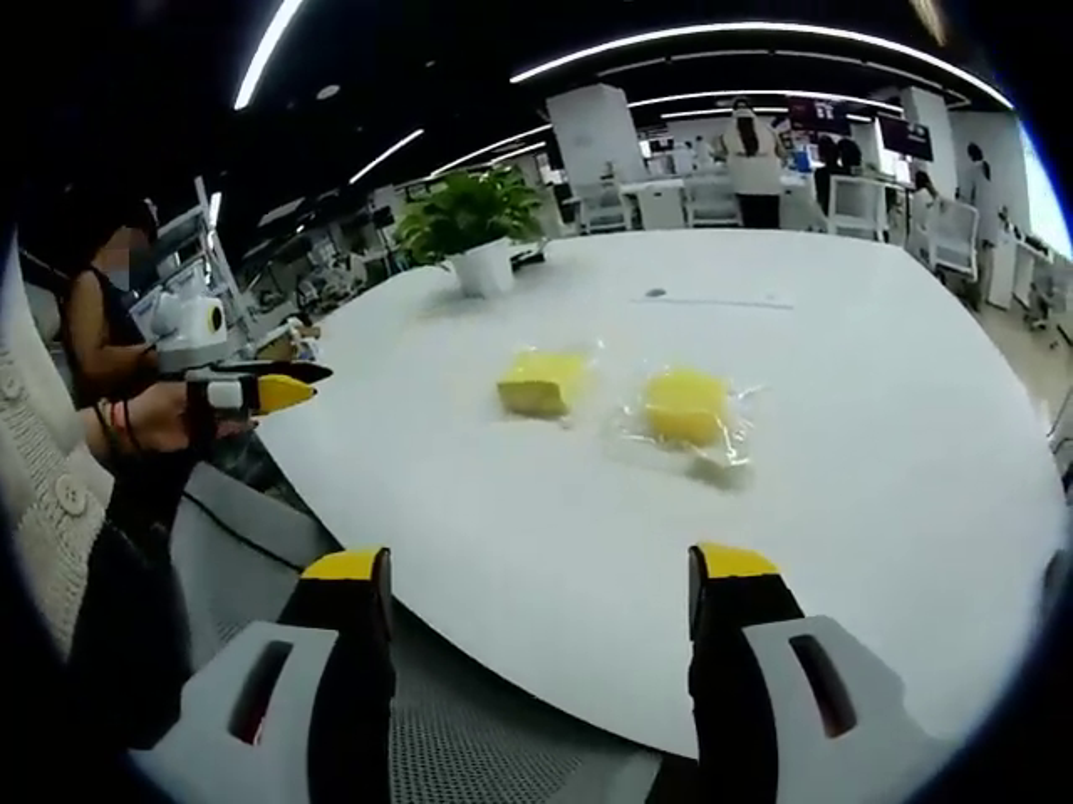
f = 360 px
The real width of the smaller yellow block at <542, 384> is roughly 0.095 m.
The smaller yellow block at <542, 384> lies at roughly 0.387 m from the camera.
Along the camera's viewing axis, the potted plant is 0.742 m out.
